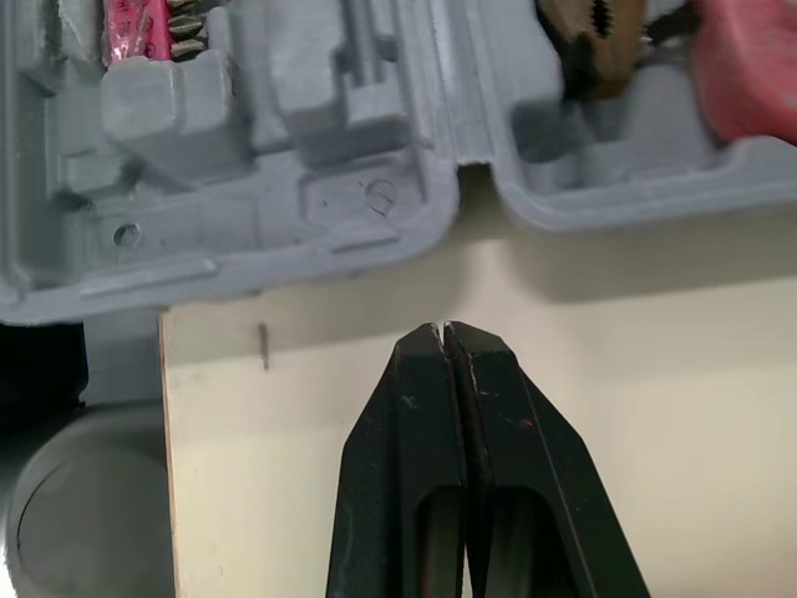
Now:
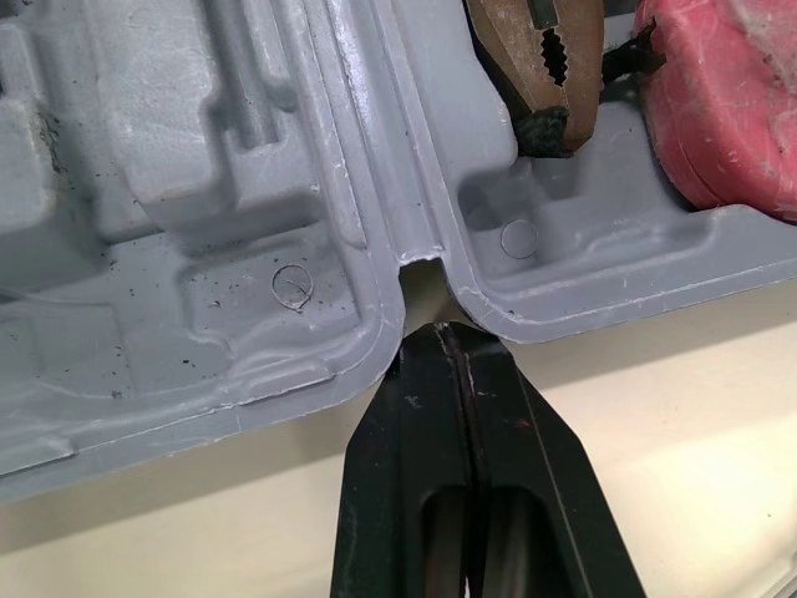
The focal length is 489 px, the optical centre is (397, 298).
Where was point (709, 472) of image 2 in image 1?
out of view
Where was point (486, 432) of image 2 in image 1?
on the gripper
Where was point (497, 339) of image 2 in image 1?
on the gripper
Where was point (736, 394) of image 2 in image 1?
out of view
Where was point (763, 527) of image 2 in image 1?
out of view
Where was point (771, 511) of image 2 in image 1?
out of view
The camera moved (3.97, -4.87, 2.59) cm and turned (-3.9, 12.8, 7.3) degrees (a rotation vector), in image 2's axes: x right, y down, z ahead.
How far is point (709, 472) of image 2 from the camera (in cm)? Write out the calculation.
Match in image 1: out of view, so can't triangulate
Depth ≈ 10.6 cm
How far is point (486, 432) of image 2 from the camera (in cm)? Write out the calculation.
Match in image 1: it moves with the camera, so can't triangulate
Depth ≈ 6.4 cm
